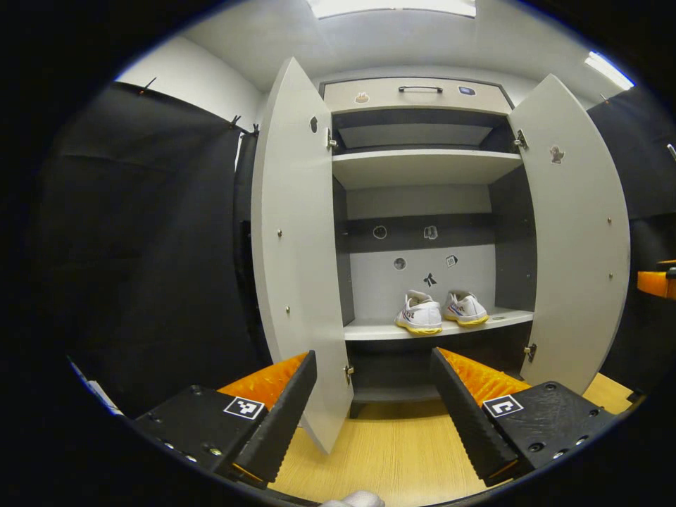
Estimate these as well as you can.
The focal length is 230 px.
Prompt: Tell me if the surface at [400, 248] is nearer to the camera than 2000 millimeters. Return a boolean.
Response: true

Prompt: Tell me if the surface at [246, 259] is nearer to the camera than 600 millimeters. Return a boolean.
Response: false

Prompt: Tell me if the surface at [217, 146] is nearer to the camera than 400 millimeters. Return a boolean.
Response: false

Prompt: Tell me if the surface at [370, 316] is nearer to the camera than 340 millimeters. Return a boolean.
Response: false

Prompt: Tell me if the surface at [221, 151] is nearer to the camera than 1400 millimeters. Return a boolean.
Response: true

